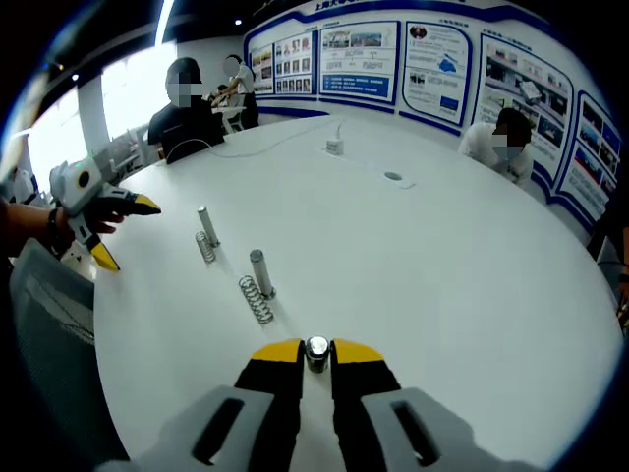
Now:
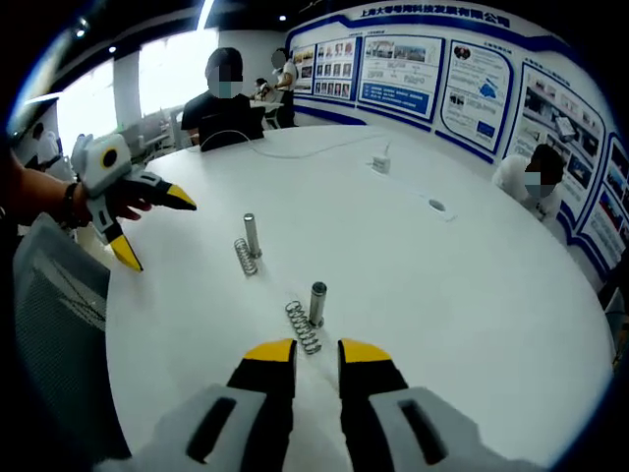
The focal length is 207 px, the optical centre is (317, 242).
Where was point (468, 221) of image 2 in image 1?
[427, 187]
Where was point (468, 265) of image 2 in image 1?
[428, 226]
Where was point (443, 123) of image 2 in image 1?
[406, 103]
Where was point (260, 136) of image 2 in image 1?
[221, 140]
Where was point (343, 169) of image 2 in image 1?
[298, 158]
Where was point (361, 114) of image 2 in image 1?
[324, 106]
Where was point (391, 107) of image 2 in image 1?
[353, 95]
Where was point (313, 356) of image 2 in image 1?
[267, 326]
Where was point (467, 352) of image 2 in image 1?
[434, 309]
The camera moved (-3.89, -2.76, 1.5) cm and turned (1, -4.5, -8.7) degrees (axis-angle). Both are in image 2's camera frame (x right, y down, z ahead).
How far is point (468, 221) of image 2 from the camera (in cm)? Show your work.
In image 1: (427, 187)
Lens distortion: too large to triangulate
Depth ≈ 35.1 cm
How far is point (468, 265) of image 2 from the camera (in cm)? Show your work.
In image 1: (428, 226)
Lens distortion: too large to triangulate
Depth ≈ 25.7 cm
